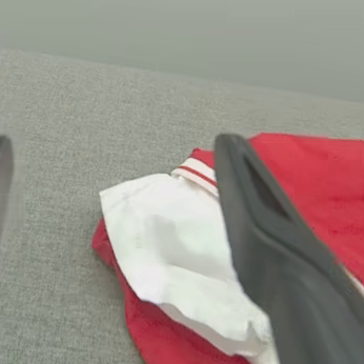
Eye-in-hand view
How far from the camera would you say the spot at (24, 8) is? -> 65.5 centimetres
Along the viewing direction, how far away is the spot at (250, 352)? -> 21.7 centimetres
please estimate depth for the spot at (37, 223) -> 27.2 centimetres
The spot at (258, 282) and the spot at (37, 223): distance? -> 20.5 centimetres
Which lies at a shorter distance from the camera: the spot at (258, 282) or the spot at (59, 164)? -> the spot at (258, 282)
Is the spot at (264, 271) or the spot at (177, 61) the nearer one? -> the spot at (264, 271)
